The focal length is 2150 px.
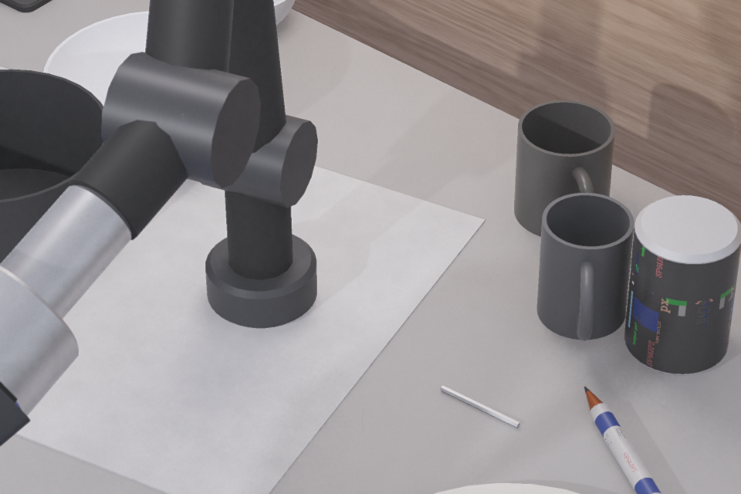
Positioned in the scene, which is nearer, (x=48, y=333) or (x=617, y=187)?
(x=48, y=333)

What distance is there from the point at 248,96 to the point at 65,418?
0.39 m

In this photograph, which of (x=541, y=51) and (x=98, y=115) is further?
(x=541, y=51)

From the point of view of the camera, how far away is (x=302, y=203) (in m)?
1.68

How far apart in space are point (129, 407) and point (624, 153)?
1.826 ft

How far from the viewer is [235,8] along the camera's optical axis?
1.39 m

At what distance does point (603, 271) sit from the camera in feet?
4.96

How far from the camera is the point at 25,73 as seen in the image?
1.65 m

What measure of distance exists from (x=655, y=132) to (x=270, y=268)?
16.72 inches

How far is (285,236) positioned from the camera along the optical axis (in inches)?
60.43

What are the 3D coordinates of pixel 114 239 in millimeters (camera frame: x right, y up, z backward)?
(-137, 4, -1150)

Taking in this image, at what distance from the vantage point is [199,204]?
1.67 m

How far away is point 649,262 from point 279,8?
1.629 feet

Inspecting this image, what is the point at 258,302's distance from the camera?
5.050 ft

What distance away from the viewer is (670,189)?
1.83 metres

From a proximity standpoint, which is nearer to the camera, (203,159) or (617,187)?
(203,159)

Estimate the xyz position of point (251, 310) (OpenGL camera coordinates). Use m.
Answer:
(-0.086, -0.046, -1.544)
